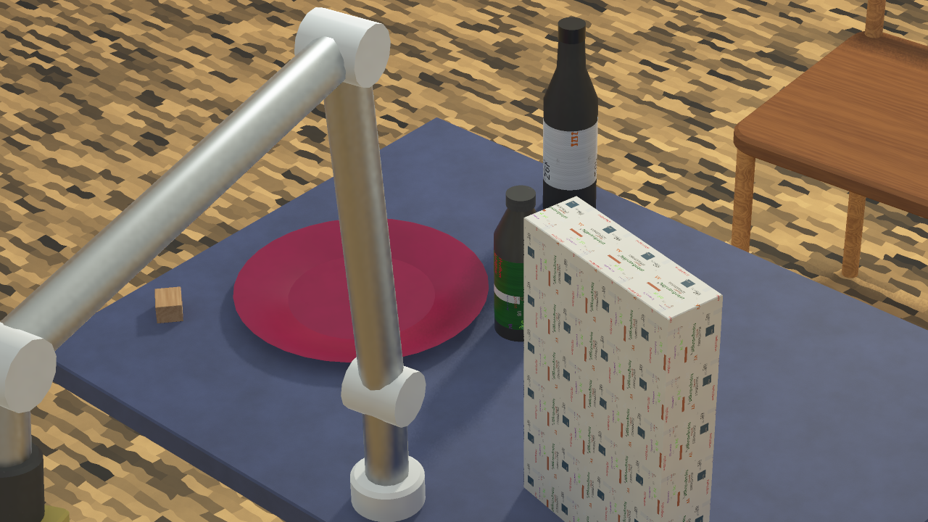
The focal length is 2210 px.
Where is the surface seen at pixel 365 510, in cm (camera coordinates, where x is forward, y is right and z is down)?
(203.0, -9.0, 22.9)

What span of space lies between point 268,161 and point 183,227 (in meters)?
2.50

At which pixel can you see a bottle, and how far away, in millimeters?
(570, 122), 2389 millimeters

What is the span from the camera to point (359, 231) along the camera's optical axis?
6.071ft

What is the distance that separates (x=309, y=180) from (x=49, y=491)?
0.95 meters

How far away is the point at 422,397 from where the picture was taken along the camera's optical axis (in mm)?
1996

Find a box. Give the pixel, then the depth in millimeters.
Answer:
(615, 373), 1870 millimeters

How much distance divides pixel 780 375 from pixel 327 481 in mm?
474

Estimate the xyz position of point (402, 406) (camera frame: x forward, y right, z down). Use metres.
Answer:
(1.966, -0.055, 0.130)

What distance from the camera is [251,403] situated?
218.9 cm

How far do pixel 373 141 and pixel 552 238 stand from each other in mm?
185

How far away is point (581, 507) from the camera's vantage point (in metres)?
2.00

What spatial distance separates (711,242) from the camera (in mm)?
2418

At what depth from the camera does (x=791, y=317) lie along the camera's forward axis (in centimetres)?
229.7

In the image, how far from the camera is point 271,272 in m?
2.36

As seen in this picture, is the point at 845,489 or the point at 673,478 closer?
the point at 673,478

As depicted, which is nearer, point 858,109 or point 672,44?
point 858,109

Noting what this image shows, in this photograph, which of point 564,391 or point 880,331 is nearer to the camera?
point 564,391

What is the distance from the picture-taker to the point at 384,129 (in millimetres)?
4192
